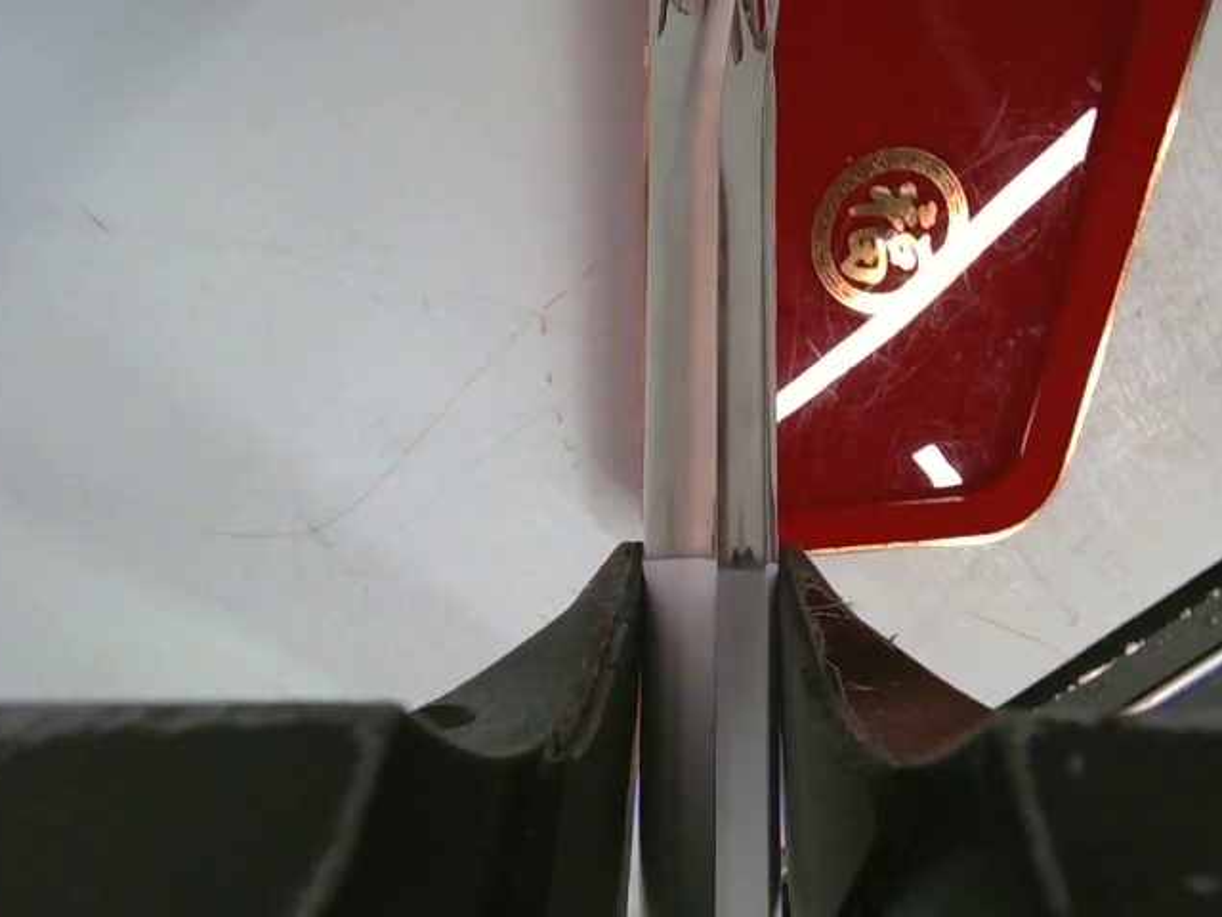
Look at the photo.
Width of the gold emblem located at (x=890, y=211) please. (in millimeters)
55 mm
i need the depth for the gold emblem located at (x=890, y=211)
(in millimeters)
274 mm
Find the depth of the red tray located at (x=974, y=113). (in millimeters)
263 mm
